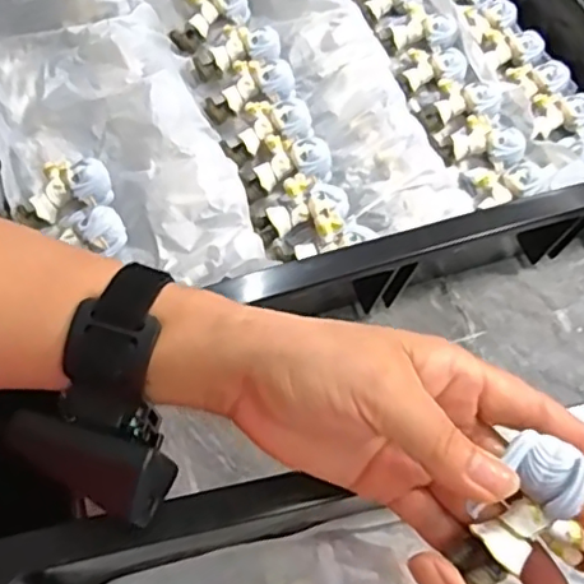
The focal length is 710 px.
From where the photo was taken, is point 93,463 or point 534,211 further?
point 534,211

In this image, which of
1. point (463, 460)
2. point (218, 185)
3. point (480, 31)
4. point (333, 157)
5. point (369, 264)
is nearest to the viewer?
point (463, 460)

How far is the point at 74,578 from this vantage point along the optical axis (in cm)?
33.4

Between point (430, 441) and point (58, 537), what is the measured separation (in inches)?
6.07

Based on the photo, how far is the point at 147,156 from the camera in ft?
1.347

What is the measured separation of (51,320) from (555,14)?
0.444 m

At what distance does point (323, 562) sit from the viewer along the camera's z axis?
0.350 meters

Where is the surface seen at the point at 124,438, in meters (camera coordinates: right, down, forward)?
(-0.068, 0.058, 0.282)

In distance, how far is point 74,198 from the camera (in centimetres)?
40.2

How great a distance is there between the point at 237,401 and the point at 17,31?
0.337 meters

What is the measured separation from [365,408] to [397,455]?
0.145ft

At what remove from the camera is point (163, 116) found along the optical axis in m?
0.412

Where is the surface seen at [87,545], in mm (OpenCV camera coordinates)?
(-83, 102, 287)

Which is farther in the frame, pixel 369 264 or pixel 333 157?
pixel 333 157

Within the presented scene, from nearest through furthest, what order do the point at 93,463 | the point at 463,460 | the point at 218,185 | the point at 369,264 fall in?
the point at 463,460, the point at 93,463, the point at 369,264, the point at 218,185

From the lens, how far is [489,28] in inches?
20.08

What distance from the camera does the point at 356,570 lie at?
355mm

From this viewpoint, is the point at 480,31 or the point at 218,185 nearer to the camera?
the point at 218,185

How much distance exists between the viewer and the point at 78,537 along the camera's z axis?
28.7 centimetres

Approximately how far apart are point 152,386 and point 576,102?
0.353 metres

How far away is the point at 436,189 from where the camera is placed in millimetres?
433

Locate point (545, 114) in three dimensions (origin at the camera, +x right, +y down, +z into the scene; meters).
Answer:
(0.167, -0.120, 0.481)

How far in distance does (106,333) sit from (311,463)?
0.311 feet
